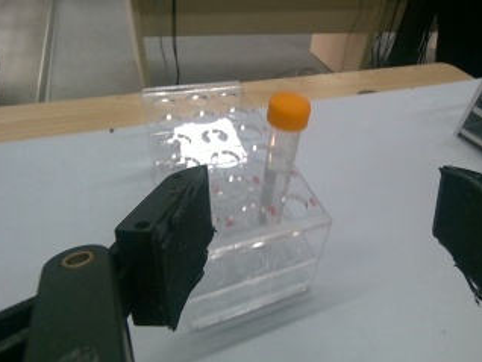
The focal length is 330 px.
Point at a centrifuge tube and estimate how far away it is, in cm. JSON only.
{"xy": [288, 109], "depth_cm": 15.7}
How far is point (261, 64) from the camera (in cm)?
205.0
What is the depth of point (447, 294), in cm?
23.3
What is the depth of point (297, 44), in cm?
237.9
